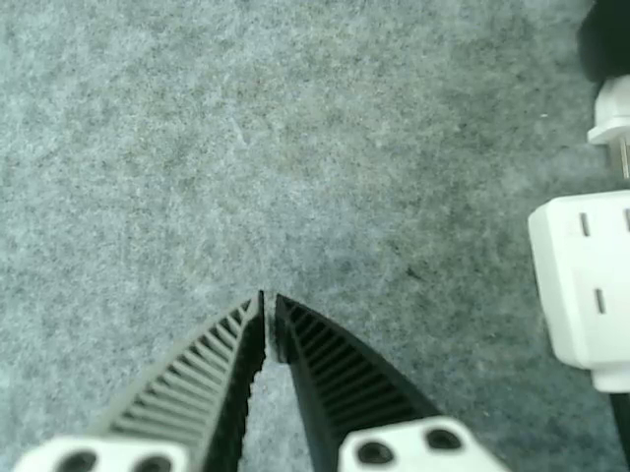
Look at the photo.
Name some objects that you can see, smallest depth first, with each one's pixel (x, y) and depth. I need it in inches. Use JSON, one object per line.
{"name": "black plastic object", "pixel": [196, 398], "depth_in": 3.4}
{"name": "black plastic object", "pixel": [344, 386], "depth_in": 3.5}
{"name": "white power plug", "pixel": [581, 244], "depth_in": 5.0}
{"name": "white power plug", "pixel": [611, 128], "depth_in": 5.5}

